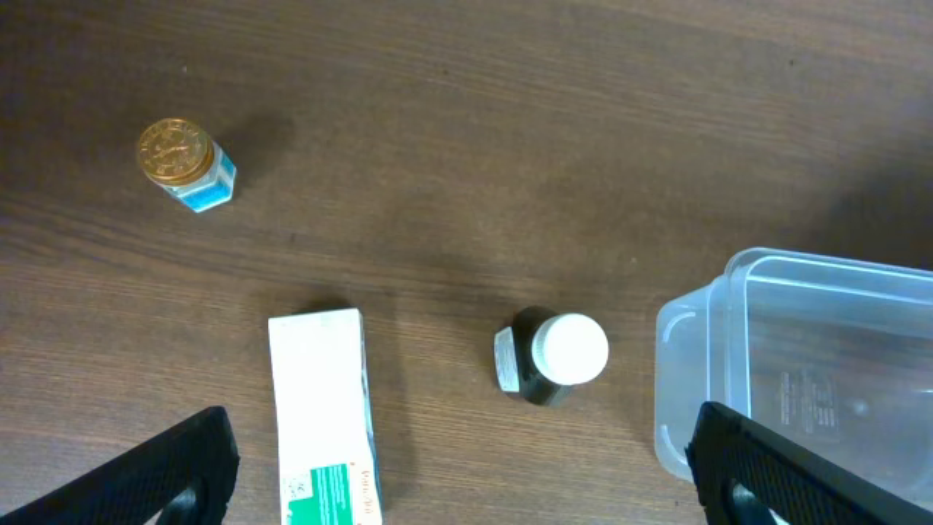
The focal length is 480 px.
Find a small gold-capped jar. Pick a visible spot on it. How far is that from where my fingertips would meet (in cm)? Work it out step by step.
Where the fingertips would meet: at (463, 431), depth: about 9.5 cm
Small gold-capped jar: at (182, 159), depth: about 26.6 cm
Forward = object depth - fingertip depth = 26.6 - 9.5 = 17.1 cm
Right of the fingertips: about -16.0 cm
Down from the fingertips: about -9.3 cm
Total distance = sqrt(forward^2 + right^2 + down^2) = sqrt(17.1^2 + (-16.0)^2 + (-9.3)^2) = 25.2 cm
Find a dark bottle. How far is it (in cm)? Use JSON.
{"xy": [551, 347], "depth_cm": 20.1}
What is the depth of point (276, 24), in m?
0.354
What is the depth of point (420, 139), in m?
0.342
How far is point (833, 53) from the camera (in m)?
0.411
